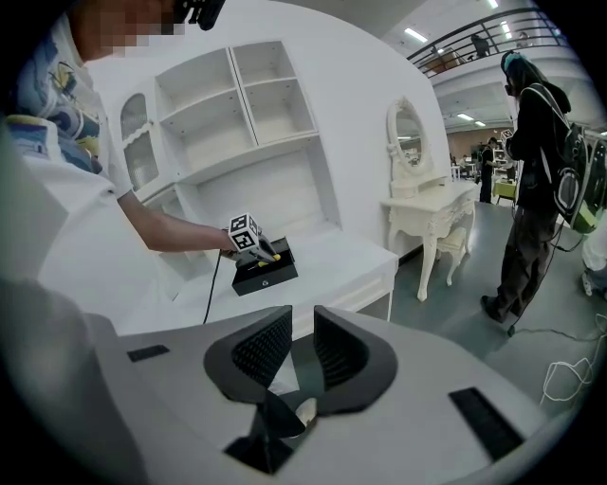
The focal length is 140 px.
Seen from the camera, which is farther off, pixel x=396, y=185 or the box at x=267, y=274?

Pixel x=396, y=185.

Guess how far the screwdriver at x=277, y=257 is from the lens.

50.3 cm.

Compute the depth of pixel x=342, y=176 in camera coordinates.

90.8 cm.

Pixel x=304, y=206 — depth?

89.8 cm.

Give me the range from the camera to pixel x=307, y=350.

88.8 cm.

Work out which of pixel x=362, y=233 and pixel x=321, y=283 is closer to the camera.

Pixel x=321, y=283.

